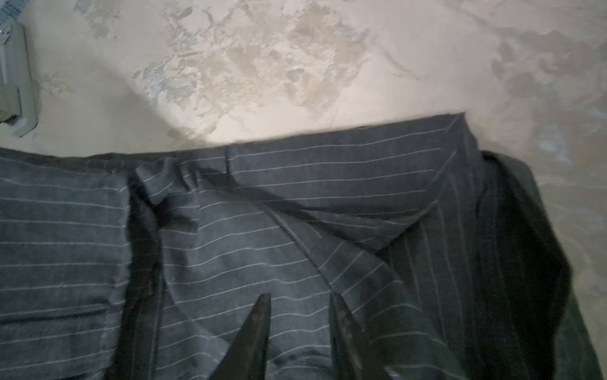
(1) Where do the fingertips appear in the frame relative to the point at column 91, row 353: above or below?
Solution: In the frame, the fingertips are above the point at column 91, row 353.
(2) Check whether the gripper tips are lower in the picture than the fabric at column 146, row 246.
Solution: Yes.
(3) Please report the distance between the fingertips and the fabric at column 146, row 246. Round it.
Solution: Close to 13 centimeters.
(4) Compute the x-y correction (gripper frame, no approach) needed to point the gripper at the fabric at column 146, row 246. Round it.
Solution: You'd move 11 centimeters to the left and 2 centimeters down.
